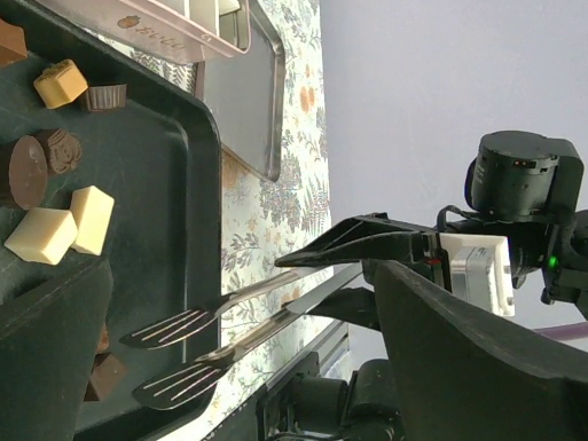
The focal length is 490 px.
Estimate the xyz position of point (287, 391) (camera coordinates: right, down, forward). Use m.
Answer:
(-0.010, 0.199, 0.581)

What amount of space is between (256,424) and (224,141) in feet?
0.965

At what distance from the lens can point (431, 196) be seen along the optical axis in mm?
853

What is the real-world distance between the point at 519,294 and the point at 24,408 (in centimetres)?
84.8

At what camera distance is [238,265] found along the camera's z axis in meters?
0.495

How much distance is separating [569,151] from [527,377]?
0.352 meters

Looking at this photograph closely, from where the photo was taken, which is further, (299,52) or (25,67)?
(299,52)

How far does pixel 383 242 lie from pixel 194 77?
0.706ft

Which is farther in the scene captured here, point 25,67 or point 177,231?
point 177,231

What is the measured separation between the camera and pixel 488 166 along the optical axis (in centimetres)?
37.7

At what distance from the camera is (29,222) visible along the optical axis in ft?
0.785

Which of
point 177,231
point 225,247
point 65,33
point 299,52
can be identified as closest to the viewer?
point 65,33

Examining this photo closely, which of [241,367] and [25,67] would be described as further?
[241,367]

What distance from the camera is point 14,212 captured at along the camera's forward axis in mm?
240

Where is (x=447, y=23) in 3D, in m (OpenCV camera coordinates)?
(0.252, -0.327, 0.826)

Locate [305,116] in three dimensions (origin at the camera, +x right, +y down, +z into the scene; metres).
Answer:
(0.015, -0.154, 0.724)

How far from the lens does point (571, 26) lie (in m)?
0.775

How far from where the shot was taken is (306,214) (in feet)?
2.315

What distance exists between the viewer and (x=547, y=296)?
1.314 feet

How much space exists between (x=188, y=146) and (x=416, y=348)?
0.324 meters

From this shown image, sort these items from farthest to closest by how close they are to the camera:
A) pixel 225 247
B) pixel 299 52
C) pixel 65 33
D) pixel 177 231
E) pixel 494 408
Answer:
pixel 299 52
pixel 225 247
pixel 177 231
pixel 65 33
pixel 494 408

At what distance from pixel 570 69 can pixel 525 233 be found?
1.674 ft

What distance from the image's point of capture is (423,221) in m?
0.860
